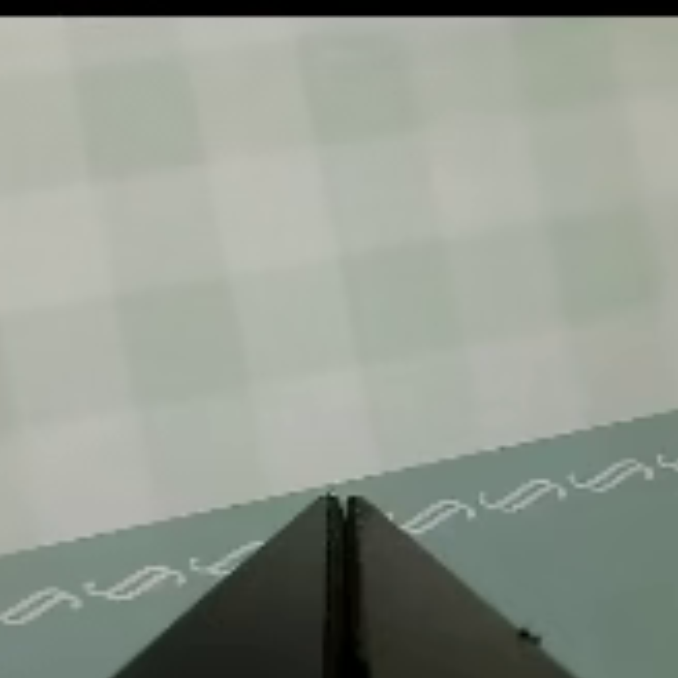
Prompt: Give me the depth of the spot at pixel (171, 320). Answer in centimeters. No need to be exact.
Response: 34 centimeters

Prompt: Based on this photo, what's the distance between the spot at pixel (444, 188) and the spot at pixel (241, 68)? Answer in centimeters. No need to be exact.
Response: 8 centimeters

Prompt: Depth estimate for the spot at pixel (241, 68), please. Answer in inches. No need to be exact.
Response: 14 inches

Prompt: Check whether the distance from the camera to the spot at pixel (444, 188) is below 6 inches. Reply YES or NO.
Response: NO

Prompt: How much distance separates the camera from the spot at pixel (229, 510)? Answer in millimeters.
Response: 338 millimeters

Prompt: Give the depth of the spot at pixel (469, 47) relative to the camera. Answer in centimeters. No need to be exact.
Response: 36 centimeters

